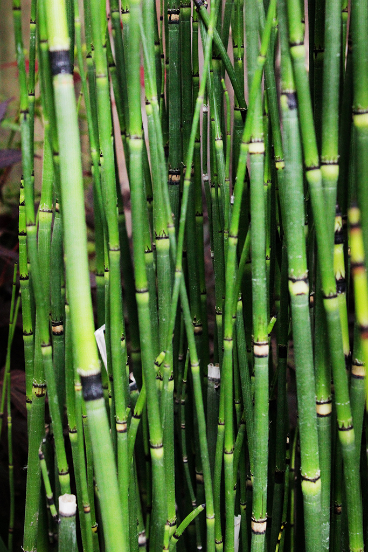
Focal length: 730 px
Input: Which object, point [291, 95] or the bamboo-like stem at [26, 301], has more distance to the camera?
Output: My answer is the bamboo-like stem at [26, 301].
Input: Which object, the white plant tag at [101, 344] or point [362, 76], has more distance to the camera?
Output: My answer is the white plant tag at [101, 344].
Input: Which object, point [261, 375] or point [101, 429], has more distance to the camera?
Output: My answer is point [261, 375].
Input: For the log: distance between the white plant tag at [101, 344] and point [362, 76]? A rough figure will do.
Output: Approximately 13 in.
